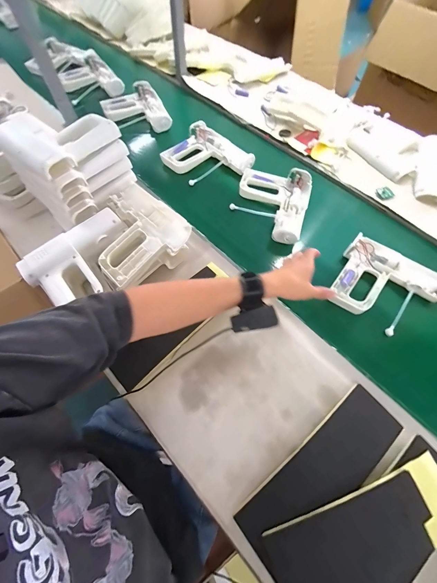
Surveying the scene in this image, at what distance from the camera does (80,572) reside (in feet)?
0.862

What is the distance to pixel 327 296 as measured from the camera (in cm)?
45.0

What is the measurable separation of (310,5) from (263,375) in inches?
62.39

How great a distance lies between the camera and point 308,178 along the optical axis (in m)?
0.667

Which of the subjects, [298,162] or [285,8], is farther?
[285,8]

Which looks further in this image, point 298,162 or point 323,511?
point 298,162

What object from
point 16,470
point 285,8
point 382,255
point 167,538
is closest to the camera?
point 16,470

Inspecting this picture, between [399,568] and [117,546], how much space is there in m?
0.379

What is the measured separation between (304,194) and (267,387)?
0.485 meters

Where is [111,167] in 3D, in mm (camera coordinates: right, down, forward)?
(-230, -267, 543)

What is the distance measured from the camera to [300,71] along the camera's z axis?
1.230 m

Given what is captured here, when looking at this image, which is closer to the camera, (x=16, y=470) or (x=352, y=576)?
(x=16, y=470)

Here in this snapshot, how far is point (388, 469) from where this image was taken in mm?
394

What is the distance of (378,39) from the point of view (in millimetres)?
1064

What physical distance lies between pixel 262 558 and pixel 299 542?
5.7 cm

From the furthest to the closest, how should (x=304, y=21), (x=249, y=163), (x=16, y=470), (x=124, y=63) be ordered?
(x=304, y=21), (x=124, y=63), (x=249, y=163), (x=16, y=470)

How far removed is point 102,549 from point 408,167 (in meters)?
1.010

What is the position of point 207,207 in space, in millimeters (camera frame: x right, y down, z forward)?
(-32, -240, 719)

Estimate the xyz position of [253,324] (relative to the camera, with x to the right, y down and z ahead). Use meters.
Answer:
(0.054, 0.050, 0.386)

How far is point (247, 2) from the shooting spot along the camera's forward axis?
4.493 feet

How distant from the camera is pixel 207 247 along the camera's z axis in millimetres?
593

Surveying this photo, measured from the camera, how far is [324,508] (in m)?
0.369

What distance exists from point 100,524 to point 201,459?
0.156m
